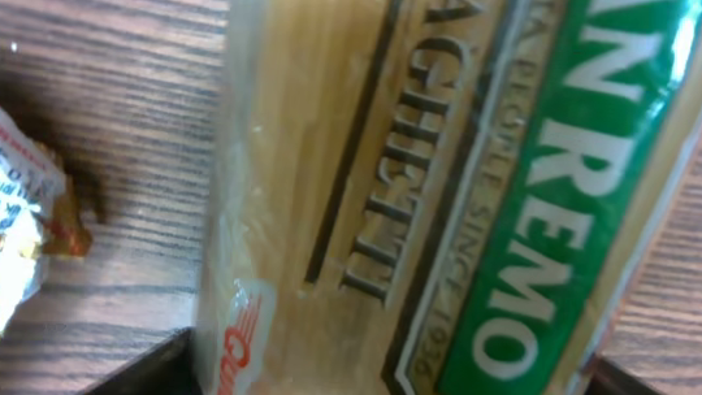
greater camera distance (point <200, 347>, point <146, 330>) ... point <146, 330>
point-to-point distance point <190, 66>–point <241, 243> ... 4 centimeters
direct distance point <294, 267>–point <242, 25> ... 5 centimeters
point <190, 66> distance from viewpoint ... 9 centimeters
